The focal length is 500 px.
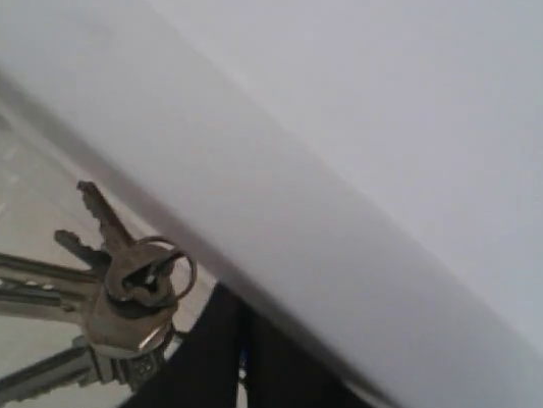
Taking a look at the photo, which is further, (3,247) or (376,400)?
(3,247)

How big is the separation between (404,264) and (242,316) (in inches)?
1.58

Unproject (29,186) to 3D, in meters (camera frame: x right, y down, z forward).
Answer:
(-0.133, -0.010, 0.272)

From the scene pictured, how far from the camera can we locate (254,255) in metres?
0.065

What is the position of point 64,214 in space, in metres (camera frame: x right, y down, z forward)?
(-0.114, 0.006, 0.275)

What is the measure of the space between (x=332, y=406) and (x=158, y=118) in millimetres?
45

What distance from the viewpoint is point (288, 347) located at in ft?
0.278

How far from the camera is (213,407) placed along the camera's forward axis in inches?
2.71

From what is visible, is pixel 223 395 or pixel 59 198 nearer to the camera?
pixel 223 395

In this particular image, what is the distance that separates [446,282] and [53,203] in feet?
0.816

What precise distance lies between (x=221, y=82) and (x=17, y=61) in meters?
0.025

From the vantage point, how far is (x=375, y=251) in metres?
0.070

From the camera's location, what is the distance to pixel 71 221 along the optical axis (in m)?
0.276

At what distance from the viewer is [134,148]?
62mm

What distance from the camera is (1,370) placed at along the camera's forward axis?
0.254 m

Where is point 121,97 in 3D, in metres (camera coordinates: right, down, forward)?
(-0.019, -0.013, 0.062)

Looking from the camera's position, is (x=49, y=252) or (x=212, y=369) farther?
(x=49, y=252)

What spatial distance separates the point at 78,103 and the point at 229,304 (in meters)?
0.054

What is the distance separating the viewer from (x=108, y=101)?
62 mm

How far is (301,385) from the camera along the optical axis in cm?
7.6
